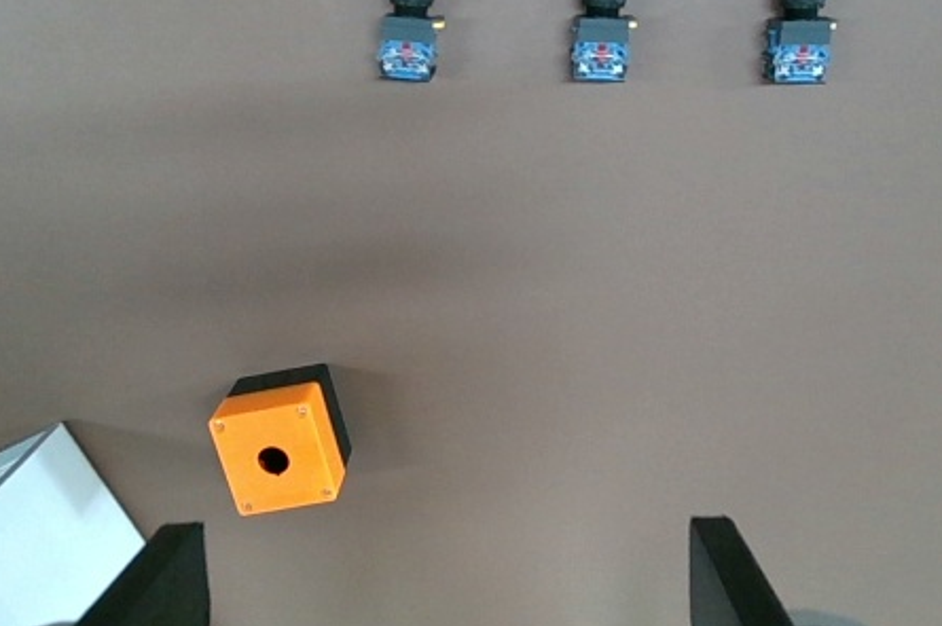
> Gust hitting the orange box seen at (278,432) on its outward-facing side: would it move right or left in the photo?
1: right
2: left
1
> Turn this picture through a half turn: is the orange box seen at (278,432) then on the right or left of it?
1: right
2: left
1
